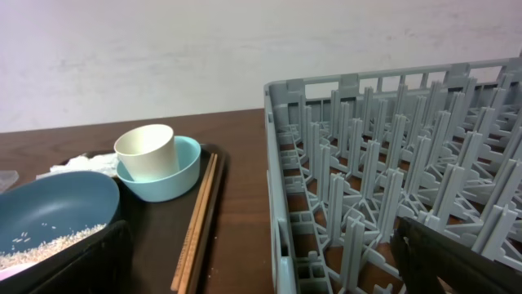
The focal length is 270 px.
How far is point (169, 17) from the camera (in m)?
0.53
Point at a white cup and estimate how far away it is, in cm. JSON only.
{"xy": [155, 162], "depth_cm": 33.0}
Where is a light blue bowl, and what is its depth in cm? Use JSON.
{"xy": [160, 190], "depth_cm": 34.5}
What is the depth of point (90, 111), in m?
0.62
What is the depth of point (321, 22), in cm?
53.1
